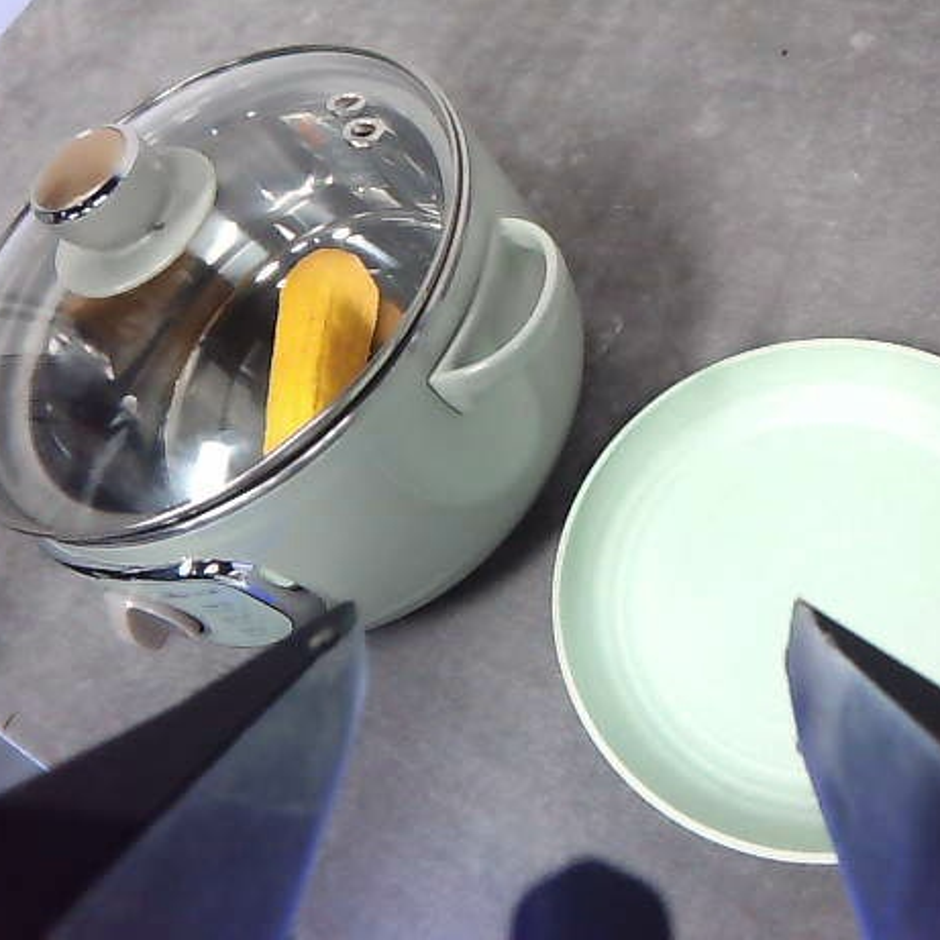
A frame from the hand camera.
The along-axis distance from the fingertips to the corn at 319,337 works out to 28.4 centimeters.
In the pointing direction, the distance still to close between the jaws and the plate at 826,584 is 20.2 centimeters.
The sideways correction needed to align the end effector with the corn at 319,337 is 11.4 centimeters to the left.
